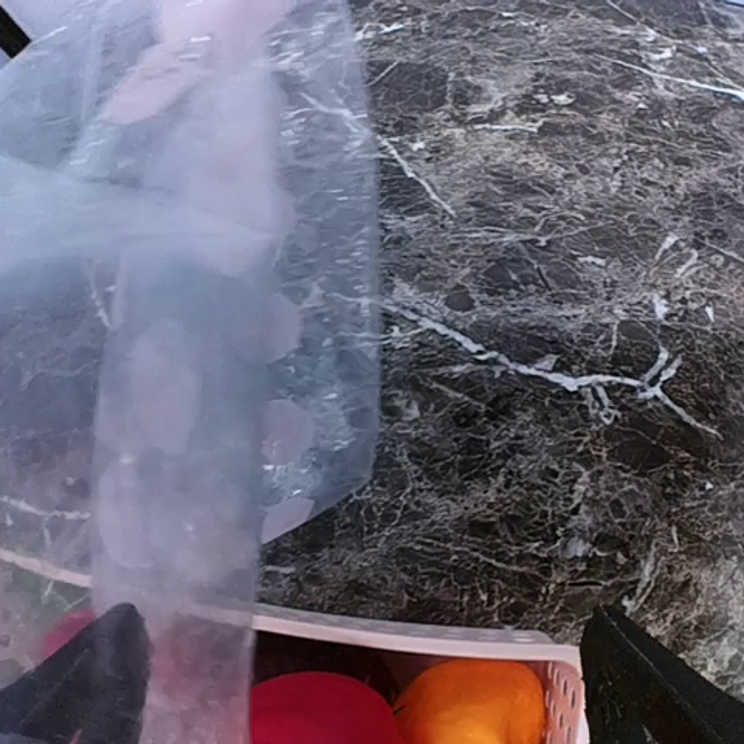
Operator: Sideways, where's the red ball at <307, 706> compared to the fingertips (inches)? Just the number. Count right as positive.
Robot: -0.7
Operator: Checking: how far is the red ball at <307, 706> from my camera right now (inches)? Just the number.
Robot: 5.5
